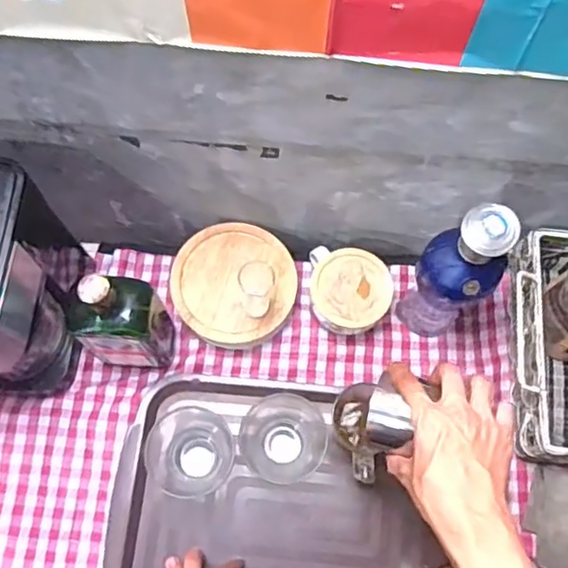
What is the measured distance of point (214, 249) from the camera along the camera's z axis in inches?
29.96

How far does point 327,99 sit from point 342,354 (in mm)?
346

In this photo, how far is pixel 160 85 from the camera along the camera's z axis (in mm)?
550

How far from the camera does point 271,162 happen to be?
2.113ft

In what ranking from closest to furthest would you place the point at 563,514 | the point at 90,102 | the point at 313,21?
the point at 313,21 < the point at 90,102 < the point at 563,514

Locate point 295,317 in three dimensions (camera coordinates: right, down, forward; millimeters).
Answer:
(14, 43, 785)

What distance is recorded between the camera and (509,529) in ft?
1.478

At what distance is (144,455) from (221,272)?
23.6 centimetres

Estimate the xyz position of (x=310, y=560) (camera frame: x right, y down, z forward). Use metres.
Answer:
(0.030, 0.315, 0.693)

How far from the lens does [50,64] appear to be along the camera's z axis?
1.737 ft

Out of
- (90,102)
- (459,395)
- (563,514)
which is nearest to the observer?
(459,395)

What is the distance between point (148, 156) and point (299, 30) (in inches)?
9.79

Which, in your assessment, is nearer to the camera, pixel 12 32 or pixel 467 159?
pixel 12 32

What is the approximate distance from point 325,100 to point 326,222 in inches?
8.98

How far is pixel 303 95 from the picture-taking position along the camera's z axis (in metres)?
0.537

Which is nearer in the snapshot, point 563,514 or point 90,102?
point 90,102

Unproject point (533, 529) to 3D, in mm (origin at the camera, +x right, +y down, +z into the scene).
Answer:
(271, 267, 662)

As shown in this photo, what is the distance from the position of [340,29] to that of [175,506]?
543mm

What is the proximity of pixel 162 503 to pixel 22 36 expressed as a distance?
1.677 feet

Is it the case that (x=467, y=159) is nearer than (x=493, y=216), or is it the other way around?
(x=493, y=216)

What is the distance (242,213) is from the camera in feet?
2.504

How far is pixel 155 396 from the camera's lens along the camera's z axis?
0.744m

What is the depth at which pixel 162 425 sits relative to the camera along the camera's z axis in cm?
73.1
